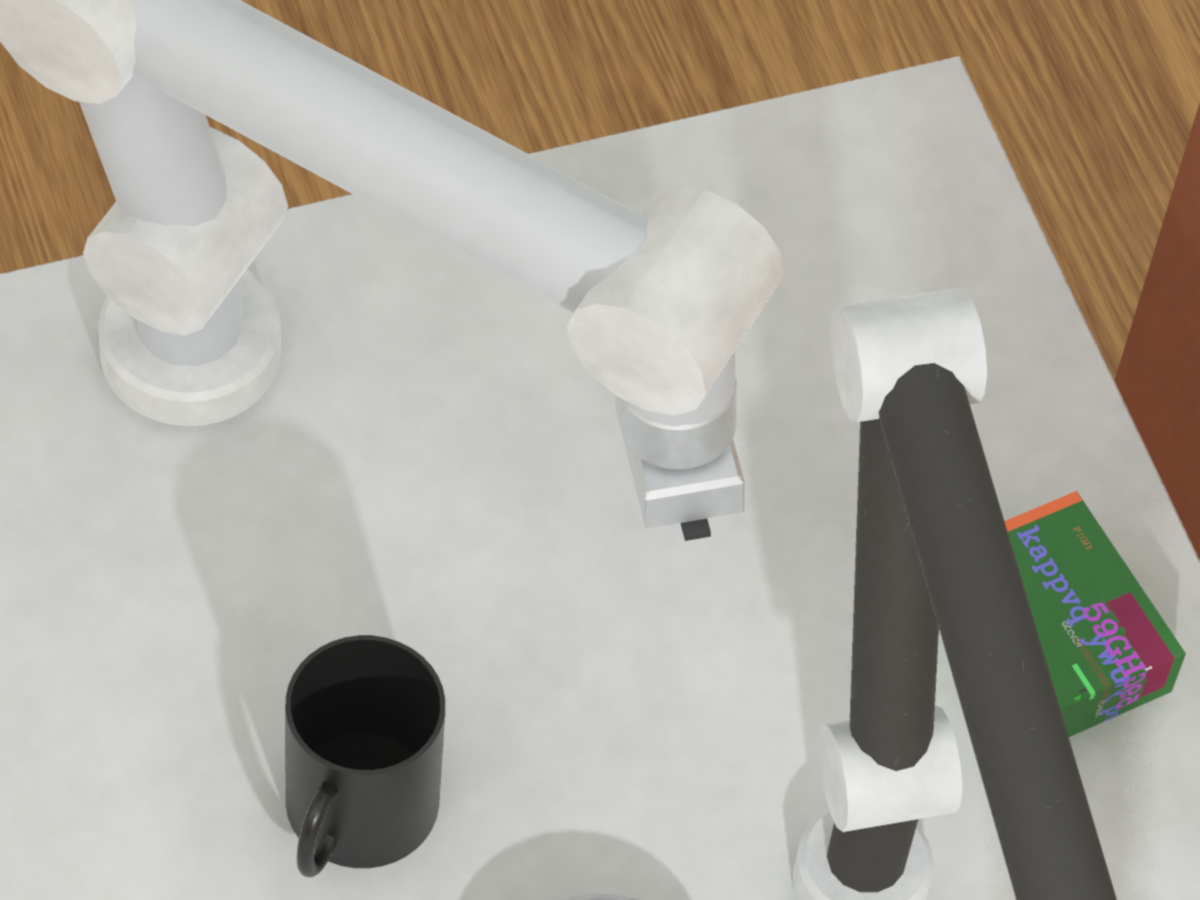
viewer distance to the mug @ x=362, y=728 (m) = 2.36
spatial distance the spot at pixel x=168, y=299 to the mug @ x=362, y=728 (m) = 0.28
the spot at pixel x=1058, y=299 camera depth (m) = 2.57
the spot at pixel x=80, y=50–the spot at pixel x=1067, y=614 distance (m) = 0.67
